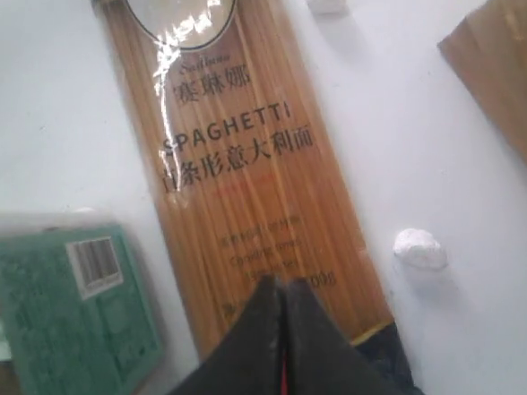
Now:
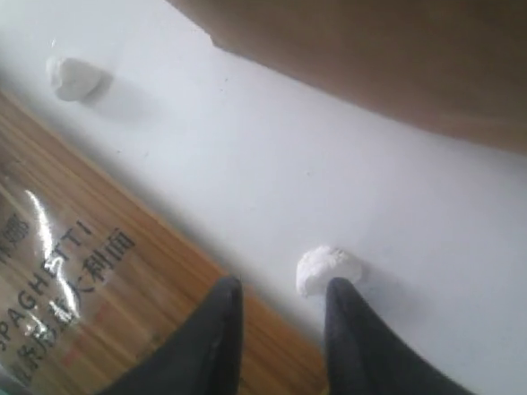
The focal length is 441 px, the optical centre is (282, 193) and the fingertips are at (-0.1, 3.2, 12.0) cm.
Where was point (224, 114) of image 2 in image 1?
[412, 96]
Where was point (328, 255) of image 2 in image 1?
[427, 240]
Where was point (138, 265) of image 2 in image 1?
[307, 161]
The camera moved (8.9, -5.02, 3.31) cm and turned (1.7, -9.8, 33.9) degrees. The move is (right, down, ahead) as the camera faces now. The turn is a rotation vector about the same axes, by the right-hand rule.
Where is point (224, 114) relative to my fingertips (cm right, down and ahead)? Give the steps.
In image 1: (412, 96)
Lens distortion: small
With the camera's turn undone = (412, 96) rotated by (-1.7, 9.8, -33.9) degrees = (415, 23)
Shift in x = 415 - 224 = 191 px
Pixels from centre = 415 - 282 = 133 px
Depth = (focal length × move right - pixels from centre × move ahead) / shift = (441 × 8.9 - 133 × 3.31) / 191 = (3924.9 - 440.23) / 191 = 3484.67 / 191 = 18.2 cm
Right of the camera = (x - centre x) × depth / focal length = (224 - 282) × 18.2 / 441 = -2.4 cm
Down from the camera = (y - centre y) × depth / focal length = (114 - 193) × 18.2 / 441 = -3.3 cm
From the fingertips = (right, down, depth) - fingertips = (-2.4, -3.3, 18.2) - (-0.1, 3.2, 12.0) = (-2.3, -6.5, 6.2) cm
Between the fingers? no
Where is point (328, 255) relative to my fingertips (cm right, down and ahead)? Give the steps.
In image 1: (427, 240)
Lens distortion: small
With the camera's turn undone = (427, 240) rotated by (-1.7, 9.8, -33.9) degrees = (518, 138)
Shift in x = 518 - 328 = 190 px
Pixels from centre = 518 - 282 = 236 px
Depth = (focal length × move right - pixels from centre × move ahead) / shift = (441 × 8.9 - 236 × 3.31) / 190 = (3924.9 - 781.16) / 190 = 3143.74 / 190 = 16.5 cm
Right of the camera = (x - centre x) × depth / focal length = (328 - 282) × 16.5 / 441 = 1.7 cm
Down from the camera = (y - centre y) × depth / focal length = (255 - 193) × 16.5 / 441 = 2.3 cm
From the fingertips = (right, down, depth) - fingertips = (1.7, 2.3, 16.5) - (-0.1, 3.2, 12.0) = (1.8, -0.9, 4.5) cm
Between the fingers? no
